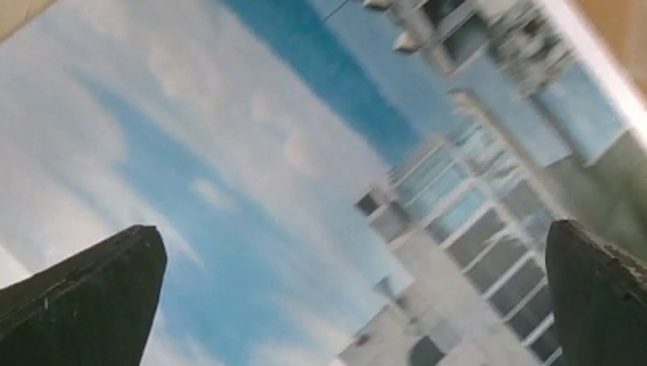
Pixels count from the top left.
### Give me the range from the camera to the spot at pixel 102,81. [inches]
about 12.3in

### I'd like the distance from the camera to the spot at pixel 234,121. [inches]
about 12.8in

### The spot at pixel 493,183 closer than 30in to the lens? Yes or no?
yes

